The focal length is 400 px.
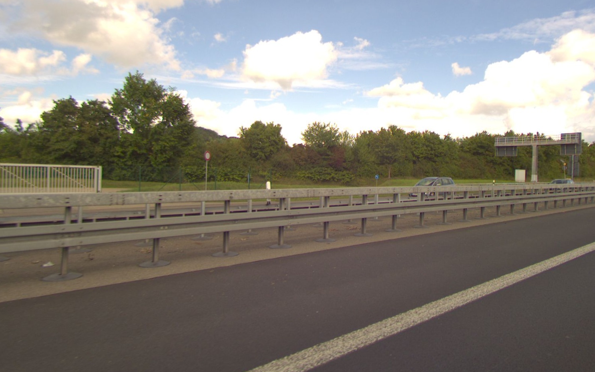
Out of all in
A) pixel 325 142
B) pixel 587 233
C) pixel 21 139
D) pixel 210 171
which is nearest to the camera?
pixel 587 233

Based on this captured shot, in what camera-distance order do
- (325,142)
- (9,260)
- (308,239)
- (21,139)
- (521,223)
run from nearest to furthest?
1. (9,260)
2. (308,239)
3. (521,223)
4. (21,139)
5. (325,142)

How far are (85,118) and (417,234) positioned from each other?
41.7m

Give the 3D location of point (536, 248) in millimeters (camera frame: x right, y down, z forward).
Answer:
(5002, 1253, 8129)

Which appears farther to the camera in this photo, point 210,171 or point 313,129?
point 313,129

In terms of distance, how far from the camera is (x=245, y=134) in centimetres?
7299

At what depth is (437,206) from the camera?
38.2ft

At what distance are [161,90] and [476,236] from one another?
42976 mm

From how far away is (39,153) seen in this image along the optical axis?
4144 cm

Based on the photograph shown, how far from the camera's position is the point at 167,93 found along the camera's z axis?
4715 cm

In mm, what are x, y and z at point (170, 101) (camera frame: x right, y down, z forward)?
(-14166, -9096, 44938)

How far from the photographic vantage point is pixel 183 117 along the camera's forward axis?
46.7 metres

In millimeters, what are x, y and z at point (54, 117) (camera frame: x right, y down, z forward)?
(-24850, -6734, 41636)

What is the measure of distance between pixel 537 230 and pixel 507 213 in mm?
5559

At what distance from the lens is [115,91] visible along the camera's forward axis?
149 feet

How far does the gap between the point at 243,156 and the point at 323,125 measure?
18.0 meters

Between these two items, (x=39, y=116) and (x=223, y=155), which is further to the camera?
(x=223, y=155)

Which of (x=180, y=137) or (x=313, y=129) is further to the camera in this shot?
(x=313, y=129)

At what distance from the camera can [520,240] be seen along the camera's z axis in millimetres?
9183

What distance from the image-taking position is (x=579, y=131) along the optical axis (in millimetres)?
63020

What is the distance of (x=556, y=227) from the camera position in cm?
1140

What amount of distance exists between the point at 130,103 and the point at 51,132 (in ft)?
27.8

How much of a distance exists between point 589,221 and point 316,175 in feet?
198
